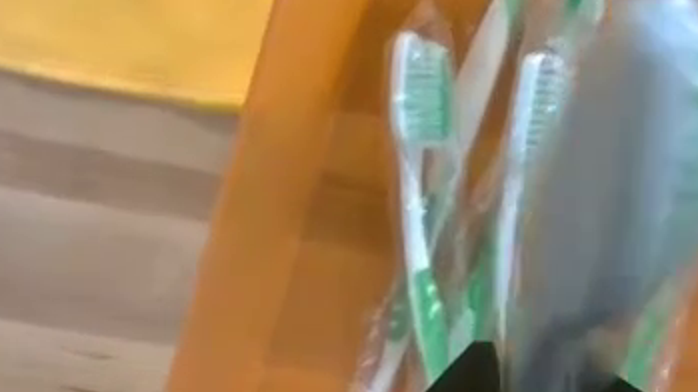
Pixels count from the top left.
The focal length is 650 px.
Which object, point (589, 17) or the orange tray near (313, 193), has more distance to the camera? The orange tray near (313, 193).
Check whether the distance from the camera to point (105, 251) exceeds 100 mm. Yes.
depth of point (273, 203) 214 mm.
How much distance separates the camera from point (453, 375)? 86 mm.
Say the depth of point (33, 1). 218 mm.
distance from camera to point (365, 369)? 212 mm.
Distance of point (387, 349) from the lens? 208 mm.
